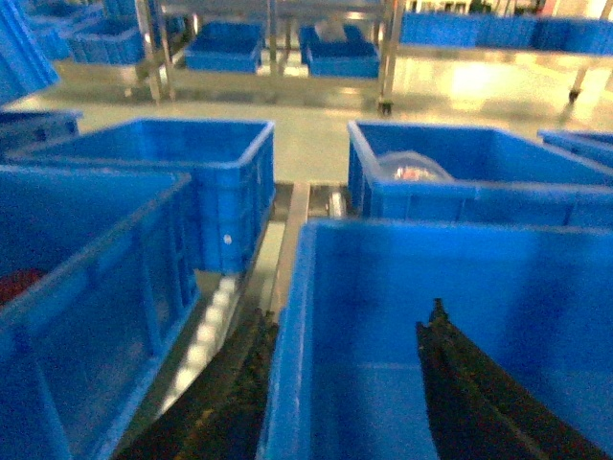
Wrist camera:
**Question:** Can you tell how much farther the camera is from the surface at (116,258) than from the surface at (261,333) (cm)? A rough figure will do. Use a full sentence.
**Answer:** In this image, the surface at (116,258) is behind the surface at (261,333) by roughly 22 centimeters.

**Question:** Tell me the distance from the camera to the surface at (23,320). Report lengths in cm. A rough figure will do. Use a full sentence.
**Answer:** From where the picture was taken, the surface at (23,320) is about 21 centimeters away.

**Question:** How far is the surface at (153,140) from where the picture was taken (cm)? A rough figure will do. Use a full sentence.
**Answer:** The surface at (153,140) has a depth from the camera of 90 centimeters.

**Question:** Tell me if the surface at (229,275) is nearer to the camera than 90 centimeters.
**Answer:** yes

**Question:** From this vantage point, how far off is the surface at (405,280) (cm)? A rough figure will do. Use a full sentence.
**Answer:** The distance from the camera to the surface at (405,280) is 33 centimeters.

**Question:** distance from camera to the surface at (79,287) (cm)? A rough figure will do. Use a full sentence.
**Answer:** The range from the camera to the surface at (79,287) is 26 centimeters.

